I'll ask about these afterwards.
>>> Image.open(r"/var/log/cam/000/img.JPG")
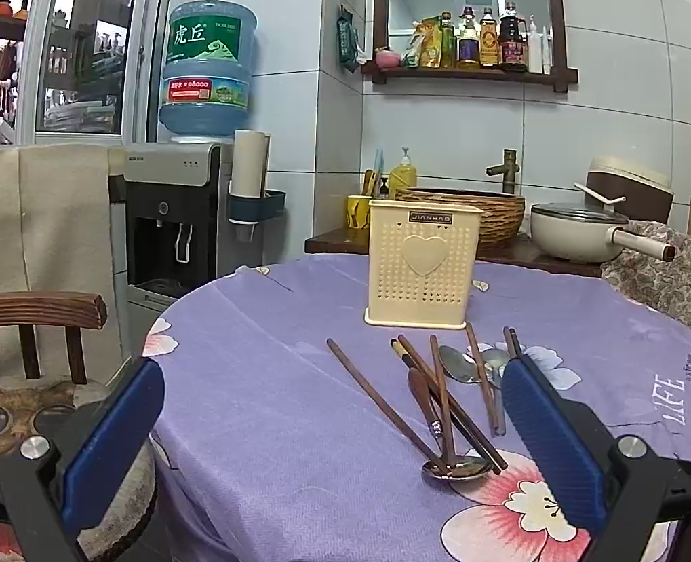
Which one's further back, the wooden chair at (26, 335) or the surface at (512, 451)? the wooden chair at (26, 335)
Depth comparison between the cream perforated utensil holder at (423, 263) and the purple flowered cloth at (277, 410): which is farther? the cream perforated utensil holder
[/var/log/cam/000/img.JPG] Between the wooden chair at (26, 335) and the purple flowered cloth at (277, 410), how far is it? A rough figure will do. about 42 cm
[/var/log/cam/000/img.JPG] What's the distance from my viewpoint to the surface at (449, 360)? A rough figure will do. about 41 cm
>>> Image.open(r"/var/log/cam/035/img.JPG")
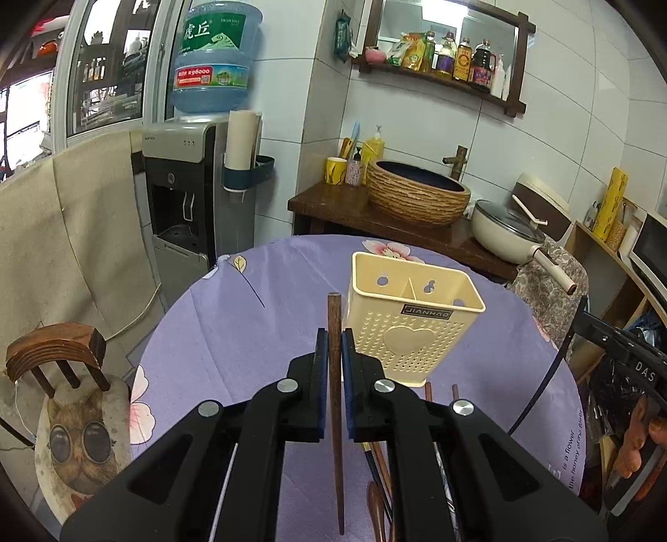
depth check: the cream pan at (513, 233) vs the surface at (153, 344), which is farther the cream pan at (513, 233)
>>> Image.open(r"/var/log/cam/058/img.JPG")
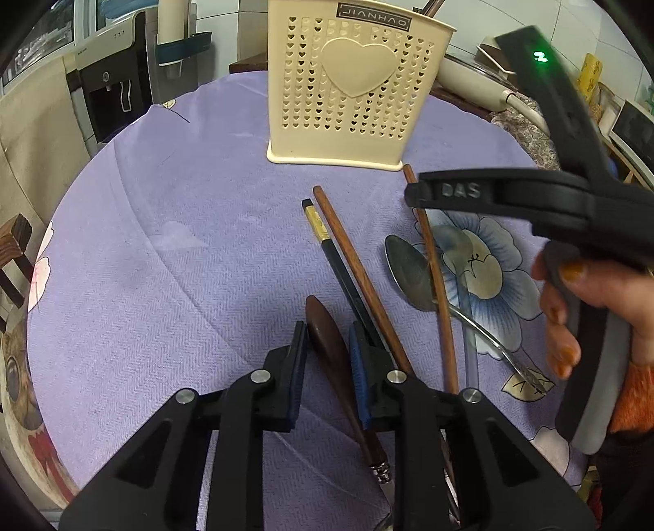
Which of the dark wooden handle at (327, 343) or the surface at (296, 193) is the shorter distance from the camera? the dark wooden handle at (327, 343)
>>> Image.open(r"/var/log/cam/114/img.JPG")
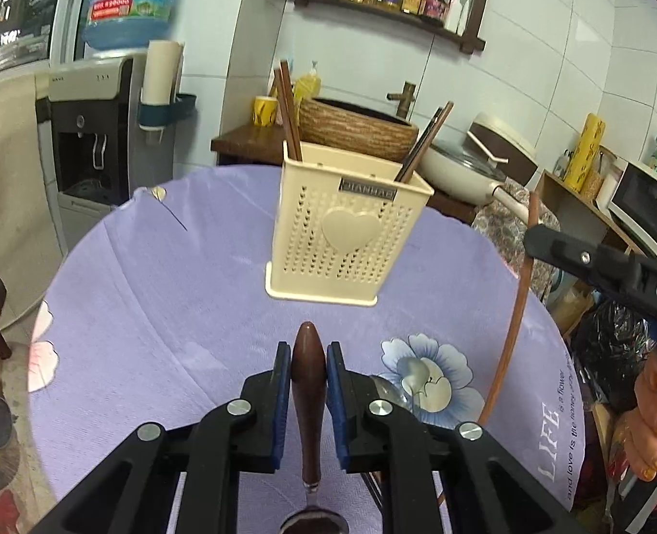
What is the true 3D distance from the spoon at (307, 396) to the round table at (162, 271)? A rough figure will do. about 27 cm
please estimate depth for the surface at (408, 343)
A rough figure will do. about 32 cm
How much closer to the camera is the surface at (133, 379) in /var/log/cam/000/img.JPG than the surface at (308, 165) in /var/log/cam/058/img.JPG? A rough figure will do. 12 cm
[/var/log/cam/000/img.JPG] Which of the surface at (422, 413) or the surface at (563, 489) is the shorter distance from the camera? the surface at (563, 489)
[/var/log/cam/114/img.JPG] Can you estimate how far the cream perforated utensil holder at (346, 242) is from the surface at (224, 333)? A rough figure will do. about 15 cm
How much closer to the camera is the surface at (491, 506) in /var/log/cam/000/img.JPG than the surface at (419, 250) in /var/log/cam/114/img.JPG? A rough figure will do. 26 cm
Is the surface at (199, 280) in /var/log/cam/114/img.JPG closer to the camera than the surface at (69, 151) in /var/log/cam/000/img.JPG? yes
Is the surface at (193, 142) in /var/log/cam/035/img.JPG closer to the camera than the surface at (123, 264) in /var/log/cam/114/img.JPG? no
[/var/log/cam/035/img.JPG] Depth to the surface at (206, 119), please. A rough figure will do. about 59 cm
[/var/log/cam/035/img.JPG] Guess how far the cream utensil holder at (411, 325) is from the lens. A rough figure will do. about 24 cm
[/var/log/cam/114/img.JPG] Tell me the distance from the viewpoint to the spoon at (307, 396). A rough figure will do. about 12 cm
